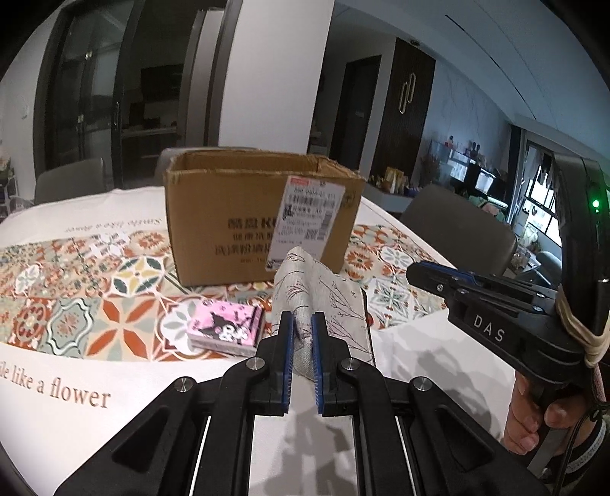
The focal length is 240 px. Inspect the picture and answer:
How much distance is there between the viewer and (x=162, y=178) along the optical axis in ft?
2.060

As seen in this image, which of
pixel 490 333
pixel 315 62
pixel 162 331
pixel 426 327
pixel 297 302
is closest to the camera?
pixel 490 333

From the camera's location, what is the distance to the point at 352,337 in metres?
0.150

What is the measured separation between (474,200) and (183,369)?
1.590 metres

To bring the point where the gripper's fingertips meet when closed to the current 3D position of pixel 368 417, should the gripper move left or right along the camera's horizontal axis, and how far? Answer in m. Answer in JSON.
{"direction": "right", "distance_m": 0.018}

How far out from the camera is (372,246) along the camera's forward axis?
0.462 metres

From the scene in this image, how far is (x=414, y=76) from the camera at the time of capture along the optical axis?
1865 millimetres

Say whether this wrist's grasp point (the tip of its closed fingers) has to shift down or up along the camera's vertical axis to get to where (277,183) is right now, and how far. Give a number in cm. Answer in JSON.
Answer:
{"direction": "up", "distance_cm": 11.6}

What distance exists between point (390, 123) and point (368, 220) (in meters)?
2.364

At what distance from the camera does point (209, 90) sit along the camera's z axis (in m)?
1.093

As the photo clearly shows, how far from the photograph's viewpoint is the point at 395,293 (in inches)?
13.47

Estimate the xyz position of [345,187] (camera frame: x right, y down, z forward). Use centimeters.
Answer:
(5.2, -8.7, 27.1)

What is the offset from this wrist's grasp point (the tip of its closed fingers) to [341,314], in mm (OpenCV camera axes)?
(27, 3, 27)

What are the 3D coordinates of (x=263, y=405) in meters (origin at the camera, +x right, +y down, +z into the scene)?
(-0.012, 0.046, 0.063)

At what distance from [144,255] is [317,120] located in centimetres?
399.9

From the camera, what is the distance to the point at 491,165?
9.838 ft

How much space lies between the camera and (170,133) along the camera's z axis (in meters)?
2.528

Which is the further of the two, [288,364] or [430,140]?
[430,140]

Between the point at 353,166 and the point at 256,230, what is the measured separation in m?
3.043

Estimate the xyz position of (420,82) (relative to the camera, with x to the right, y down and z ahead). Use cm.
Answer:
(143.0, -213.8, 196.7)

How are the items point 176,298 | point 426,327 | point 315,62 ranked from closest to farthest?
point 176,298
point 426,327
point 315,62

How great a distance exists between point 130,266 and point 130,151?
3428 millimetres

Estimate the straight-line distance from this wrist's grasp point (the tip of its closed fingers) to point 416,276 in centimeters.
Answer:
9.7

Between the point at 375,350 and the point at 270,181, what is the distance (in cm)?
22.1

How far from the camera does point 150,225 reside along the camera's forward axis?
40.3 cm

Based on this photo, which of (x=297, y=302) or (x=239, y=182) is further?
(x=239, y=182)

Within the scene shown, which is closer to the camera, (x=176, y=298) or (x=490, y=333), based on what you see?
(x=490, y=333)
